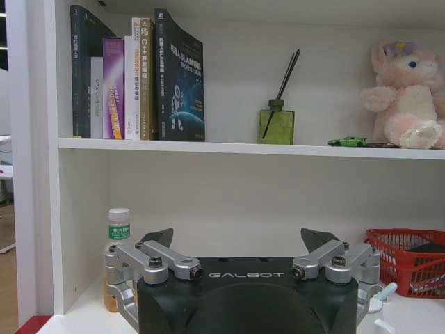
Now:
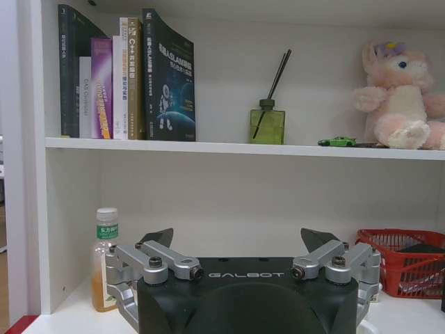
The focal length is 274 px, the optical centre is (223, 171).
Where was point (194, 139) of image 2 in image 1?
[204, 139]
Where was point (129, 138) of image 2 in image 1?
[141, 138]
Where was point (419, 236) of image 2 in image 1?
[428, 235]
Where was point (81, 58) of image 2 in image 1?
[92, 59]
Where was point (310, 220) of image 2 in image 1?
[319, 220]
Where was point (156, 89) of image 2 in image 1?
[167, 89]
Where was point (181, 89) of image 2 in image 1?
[191, 89]
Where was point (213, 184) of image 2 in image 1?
[221, 184]
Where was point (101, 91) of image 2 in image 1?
[113, 91]
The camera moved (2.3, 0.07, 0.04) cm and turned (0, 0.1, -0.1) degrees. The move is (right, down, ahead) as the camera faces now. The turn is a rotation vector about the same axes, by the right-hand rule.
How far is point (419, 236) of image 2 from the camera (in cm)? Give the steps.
Match in image 1: (428, 235)
Lens distortion: small
With the camera's turn undone = (428, 235) rotated by (0, -0.1, 0.1) degrees = (427, 235)
Parallax in x = 427 − 419 = 8 px, too small to triangulate
Depth by eye ≈ 77.9 cm
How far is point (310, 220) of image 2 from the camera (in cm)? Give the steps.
Match in image 1: (319, 220)
Lens distortion: small
With the camera's turn undone = (319, 220) rotated by (0, -0.1, 0.1) degrees = (318, 220)
Parallax in x = 318 − 310 = 8 px, too small to triangulate
Depth by eye ≈ 77.6 cm
